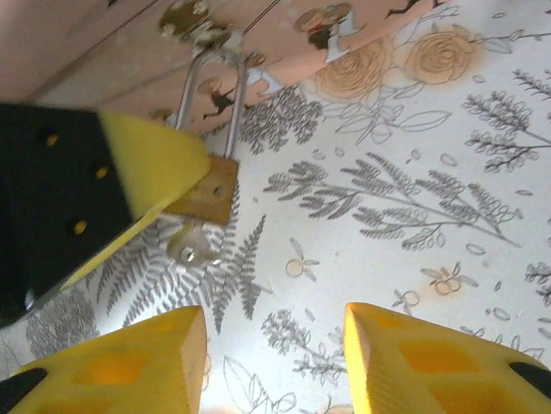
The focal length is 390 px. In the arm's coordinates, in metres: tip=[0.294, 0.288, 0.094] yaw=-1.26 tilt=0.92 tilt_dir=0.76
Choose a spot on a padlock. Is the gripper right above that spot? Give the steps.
Padlock: pixel (209, 190)
Spot straight below the gripper: (370, 322)
Error right in the picture: about -0.038 m
Error up in the picture: about 0.047 m
Picture right, in the arm's axes = (cos(yaw), sin(yaw)) = (cos(-1.26), sin(-1.26)) = (0.306, -0.952)
Picture up, in the arm's axes = (-sin(yaw), cos(yaw)) = (0.952, 0.306)
Move = error right * picture right + error up * picture up = -0.038 * (0.306, -0.952) + 0.047 * (0.952, 0.306) = (0.033, 0.051) m
New position = tip + move = (0.294, 0.288) + (0.033, 0.051) = (0.327, 0.339) m
Distance to move = sqrt(0.033^2 + 0.051^2) = 0.061 m
Lined up (within 0.02 m)? 0.061 >= 0.02, so no
